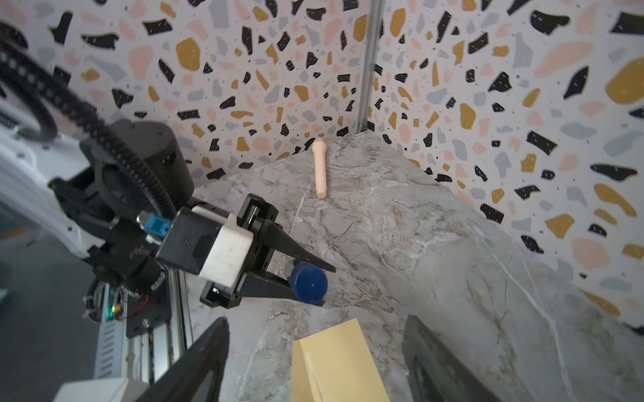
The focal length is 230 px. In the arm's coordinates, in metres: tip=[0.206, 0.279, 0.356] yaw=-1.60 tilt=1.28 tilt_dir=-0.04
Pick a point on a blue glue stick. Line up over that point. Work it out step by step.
Blue glue stick: pixel (309, 281)
Going straight down, the gripper lands: below the picture
Gap right in the picture ~ -0.003 m
Gap up in the picture ~ 0.047 m
Picture right, in the arm's axes = (cos(yaw), sin(yaw)) = (cos(-1.60), sin(-1.60)) = (-0.029, -1.000)
Picture up, in the arm's axes = (-sin(yaw), cos(yaw)) = (1.000, -0.029)
Move = gap right * picture right + gap up * picture up = -0.003 * (-0.029, -1.000) + 0.047 * (1.000, -0.029) = (0.047, 0.002) m
New position = tip + move = (0.206, 0.279) + (0.047, 0.002) = (0.253, 0.281) m
Length of the move = sqrt(0.047**2 + 0.002**2) = 0.047 m
Lined up already (within 0.02 m)? 0.047 >= 0.02, so no
